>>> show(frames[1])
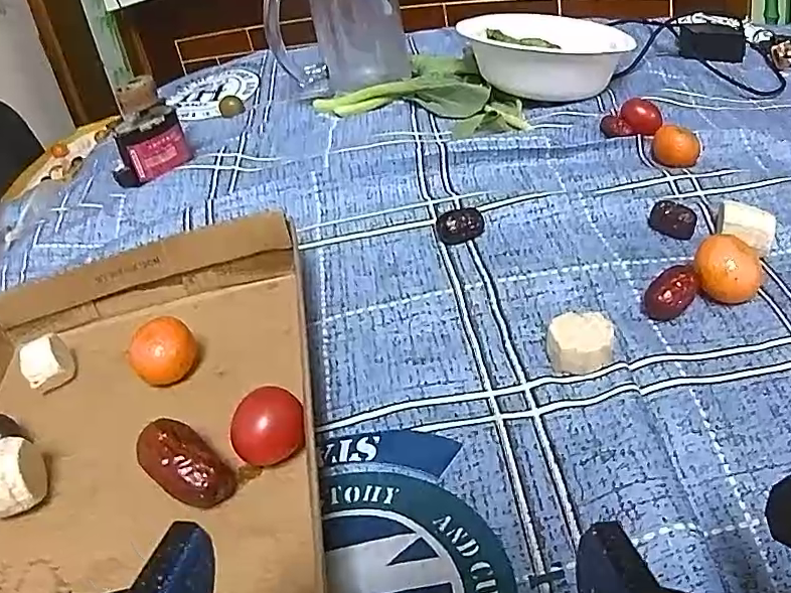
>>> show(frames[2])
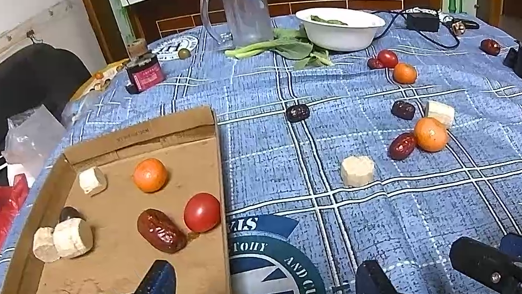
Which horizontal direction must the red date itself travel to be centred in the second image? Right
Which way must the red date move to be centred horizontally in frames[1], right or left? Right
